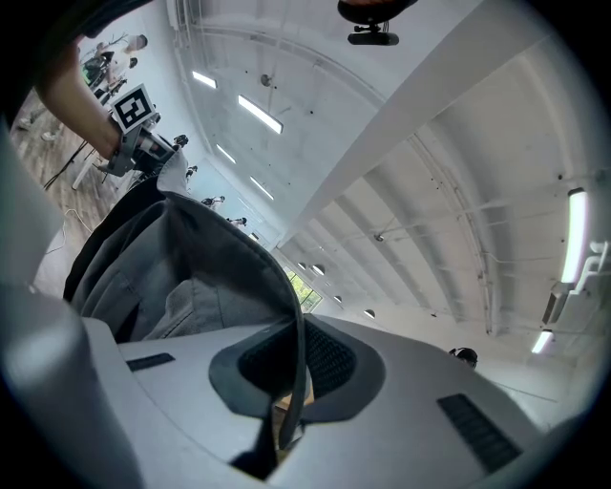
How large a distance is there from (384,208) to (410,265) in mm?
2006

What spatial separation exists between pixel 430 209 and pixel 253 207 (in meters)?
6.31

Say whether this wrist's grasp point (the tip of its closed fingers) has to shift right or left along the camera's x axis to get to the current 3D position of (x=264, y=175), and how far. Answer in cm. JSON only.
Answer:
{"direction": "left", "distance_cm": 168.2}

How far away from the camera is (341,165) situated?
1074 mm

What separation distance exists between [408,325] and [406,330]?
0.24 metres

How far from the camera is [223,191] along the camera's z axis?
567.1 cm

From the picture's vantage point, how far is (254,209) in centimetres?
630.0

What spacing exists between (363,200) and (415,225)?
1299 millimetres

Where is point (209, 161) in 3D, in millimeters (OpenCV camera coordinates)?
(-4468, -3772, 5392)

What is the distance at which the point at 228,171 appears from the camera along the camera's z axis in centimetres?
578.6

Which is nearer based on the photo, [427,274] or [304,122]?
[304,122]

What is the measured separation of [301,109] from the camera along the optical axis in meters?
2.21

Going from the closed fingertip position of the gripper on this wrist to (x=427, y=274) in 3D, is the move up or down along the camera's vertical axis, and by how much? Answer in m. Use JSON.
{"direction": "down", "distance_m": 0.815}

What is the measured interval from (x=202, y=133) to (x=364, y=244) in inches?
298.06

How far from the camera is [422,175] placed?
1701mm

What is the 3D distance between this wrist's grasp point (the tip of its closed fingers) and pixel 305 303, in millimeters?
9754

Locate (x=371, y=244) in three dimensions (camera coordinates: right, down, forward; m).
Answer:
(2.038, 0.050, 4.236)

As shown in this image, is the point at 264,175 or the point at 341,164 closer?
the point at 341,164

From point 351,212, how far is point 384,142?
3.17m

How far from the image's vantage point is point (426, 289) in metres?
3.77

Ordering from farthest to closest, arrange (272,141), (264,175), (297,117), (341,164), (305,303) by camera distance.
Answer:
(305,303), (264,175), (272,141), (297,117), (341,164)

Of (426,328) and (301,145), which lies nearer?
(301,145)

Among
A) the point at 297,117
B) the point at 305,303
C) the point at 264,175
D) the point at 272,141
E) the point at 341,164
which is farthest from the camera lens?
the point at 305,303

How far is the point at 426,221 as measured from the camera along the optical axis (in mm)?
2230

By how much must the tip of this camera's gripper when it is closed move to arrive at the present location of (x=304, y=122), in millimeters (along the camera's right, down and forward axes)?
(-38, -2559, 2364)

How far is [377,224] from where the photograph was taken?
11.285 ft

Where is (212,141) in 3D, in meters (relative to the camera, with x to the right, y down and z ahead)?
(-4.095, -4.439, 4.845)
